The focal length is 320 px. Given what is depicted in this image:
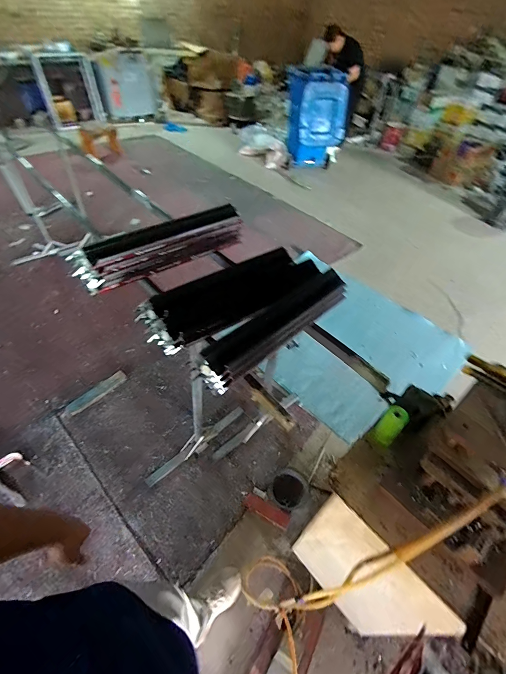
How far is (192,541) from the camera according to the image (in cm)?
138.0

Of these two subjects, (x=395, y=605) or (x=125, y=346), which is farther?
(x=125, y=346)

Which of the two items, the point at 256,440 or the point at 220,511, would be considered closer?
the point at 220,511

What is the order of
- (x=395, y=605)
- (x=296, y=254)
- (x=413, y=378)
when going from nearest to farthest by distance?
(x=395, y=605) → (x=413, y=378) → (x=296, y=254)

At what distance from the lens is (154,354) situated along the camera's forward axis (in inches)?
81.15

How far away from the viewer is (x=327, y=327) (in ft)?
8.11

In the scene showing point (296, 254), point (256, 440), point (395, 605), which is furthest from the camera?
point (296, 254)

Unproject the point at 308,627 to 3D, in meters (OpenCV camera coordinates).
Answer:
(0.205, 1.073, 1.174)

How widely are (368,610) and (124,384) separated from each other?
1.60 metres

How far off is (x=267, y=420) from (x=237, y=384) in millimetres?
257

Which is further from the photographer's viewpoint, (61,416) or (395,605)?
(61,416)

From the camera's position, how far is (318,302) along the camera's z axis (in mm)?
935

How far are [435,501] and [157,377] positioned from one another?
1.65m

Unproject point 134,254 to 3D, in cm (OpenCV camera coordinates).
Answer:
(-39.2, -27.4, 105.3)

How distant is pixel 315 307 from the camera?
0.94m

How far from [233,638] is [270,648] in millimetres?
136

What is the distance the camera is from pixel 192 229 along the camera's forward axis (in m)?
1.20

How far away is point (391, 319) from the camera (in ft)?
7.51

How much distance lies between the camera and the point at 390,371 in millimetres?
2162

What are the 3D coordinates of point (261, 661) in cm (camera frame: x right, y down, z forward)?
(3.0, 112.4, 109.8)

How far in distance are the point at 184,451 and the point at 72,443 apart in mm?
599

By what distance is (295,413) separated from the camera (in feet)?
6.04

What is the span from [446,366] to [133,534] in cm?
211.1
